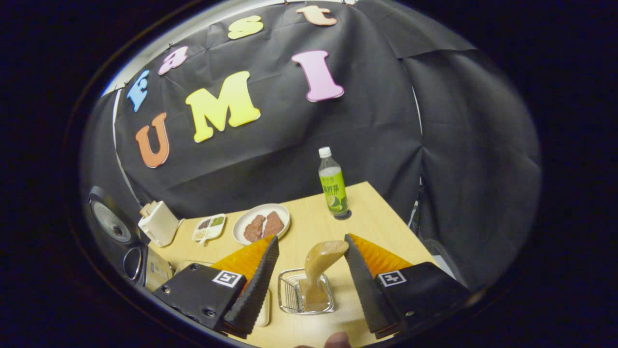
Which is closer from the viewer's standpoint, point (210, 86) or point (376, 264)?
point (376, 264)

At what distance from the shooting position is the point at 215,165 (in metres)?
0.639

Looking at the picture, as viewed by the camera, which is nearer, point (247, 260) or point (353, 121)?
point (247, 260)

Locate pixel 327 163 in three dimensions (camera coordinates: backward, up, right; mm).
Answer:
(-401, 40, 44)

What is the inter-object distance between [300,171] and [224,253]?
49.7cm

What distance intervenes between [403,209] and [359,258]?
0.951 metres

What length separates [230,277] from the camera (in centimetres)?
6.1

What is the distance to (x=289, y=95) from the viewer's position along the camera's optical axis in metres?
0.578

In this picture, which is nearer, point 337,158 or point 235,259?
point 235,259

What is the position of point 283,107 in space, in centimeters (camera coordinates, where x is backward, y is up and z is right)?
(-59.5, 33.9, -11.5)

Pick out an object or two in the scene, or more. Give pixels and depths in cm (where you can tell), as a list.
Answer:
- white plate [261, 225]: 47.3 cm
- table [386, 232]: 33.6 cm
- small divided dish [209, 226]: 49.9 cm
- clear container [264, 301]
- wire chopstick holder [305, 293]
- green-labelled bottle [333, 185]: 40.6 cm

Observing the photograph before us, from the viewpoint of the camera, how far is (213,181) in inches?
26.06

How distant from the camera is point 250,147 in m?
0.641

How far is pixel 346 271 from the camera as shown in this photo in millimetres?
265

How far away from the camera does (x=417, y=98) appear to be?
0.545m

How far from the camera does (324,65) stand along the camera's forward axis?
52.4 cm

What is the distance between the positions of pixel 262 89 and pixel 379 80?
54.4 centimetres

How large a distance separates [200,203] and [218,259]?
48.7 cm
